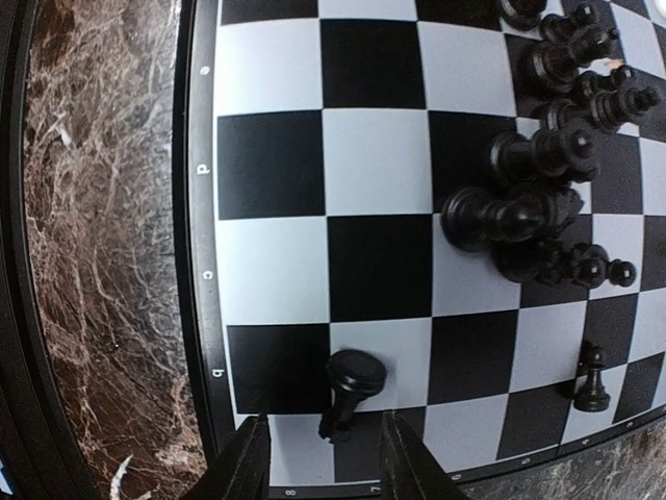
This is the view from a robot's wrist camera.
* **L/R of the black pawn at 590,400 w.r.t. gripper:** right
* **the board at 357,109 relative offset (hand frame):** right by 0.009 m, up by 0.082 m and forward by 0.045 m
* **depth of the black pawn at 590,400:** 0.098 m
